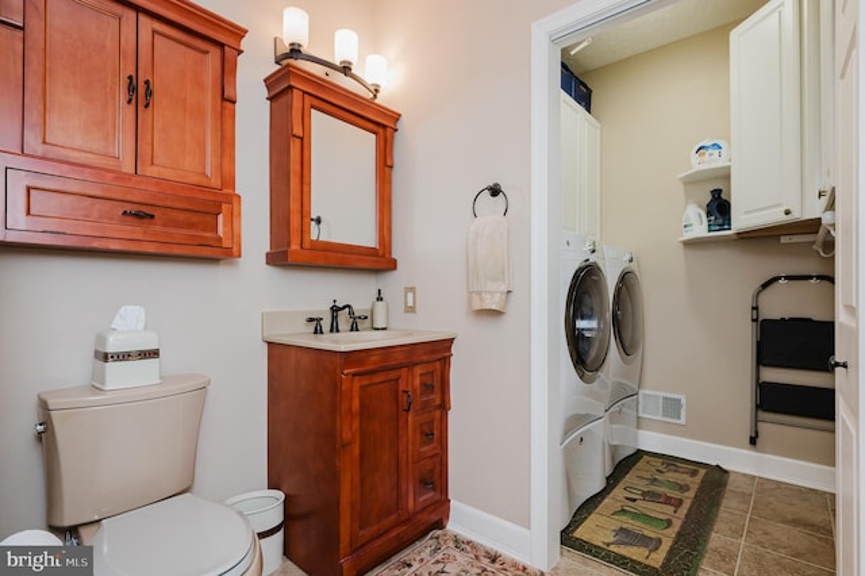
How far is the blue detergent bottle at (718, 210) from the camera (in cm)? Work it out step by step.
Edges: (716, 188), (720, 231)
Actual span ≈ 27.2 cm
Span in pixels = sqrt((720 - 716)^2 + (231 - 188)^2) = 43 px
Focal length ≈ 420 px
Depth = focal length * actual span / span in pixels = 420 * 27.2 / 43 = 265.7 cm
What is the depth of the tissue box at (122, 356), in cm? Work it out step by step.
Edges: (92, 360), (160, 360)
Actual span ≈ 22.1 cm
Span in pixels = 160 - 92 = 68 px
Depth = focal length * actual span / span in pixels = 420 * 22.1 / 68 = 136.5 cm
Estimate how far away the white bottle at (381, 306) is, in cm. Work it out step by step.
Edges: (379, 288), (379, 330)
Actual span ≈ 22.4 cm
Span in pixels = 330 - 288 = 42 px
Depth = focal length * actual span / span in pixels = 420 * 22.4 / 42 = 224.0 cm
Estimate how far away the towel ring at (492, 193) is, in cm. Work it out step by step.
Edges: (471, 202), (509, 202)
Actual span ≈ 16.6 cm
Span in pixels = 509 - 471 = 38 px
Depth = focal length * actual span / span in pixels = 420 * 16.6 / 38 = 183.5 cm
